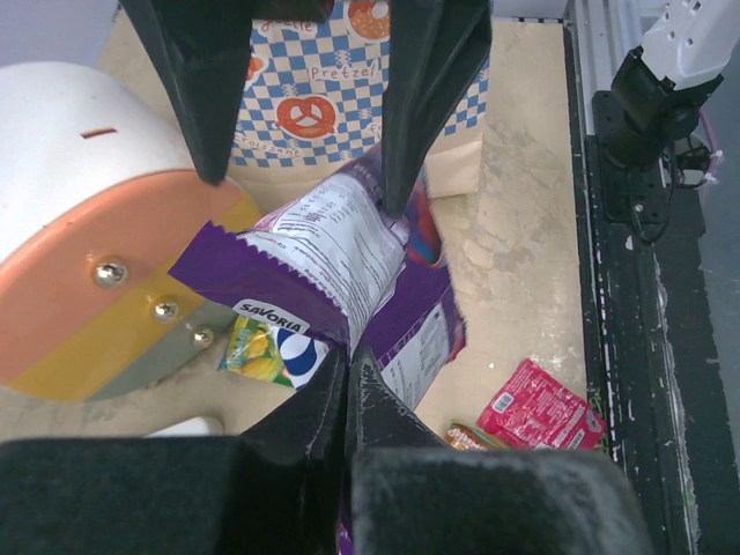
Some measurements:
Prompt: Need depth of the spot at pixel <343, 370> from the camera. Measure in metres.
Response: 0.120 metres

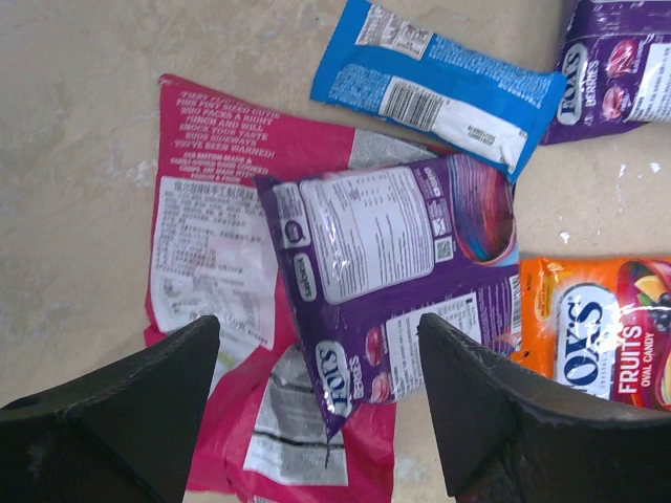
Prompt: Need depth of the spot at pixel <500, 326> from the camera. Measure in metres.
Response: 0.238 metres

